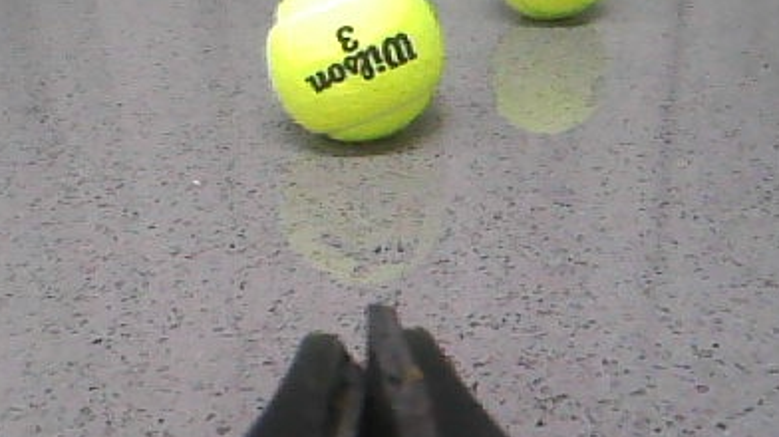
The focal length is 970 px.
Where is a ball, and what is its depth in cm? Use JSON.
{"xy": [356, 38], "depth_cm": 35.9}
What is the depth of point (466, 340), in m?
0.265
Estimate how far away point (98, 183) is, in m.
0.375
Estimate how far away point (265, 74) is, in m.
0.477
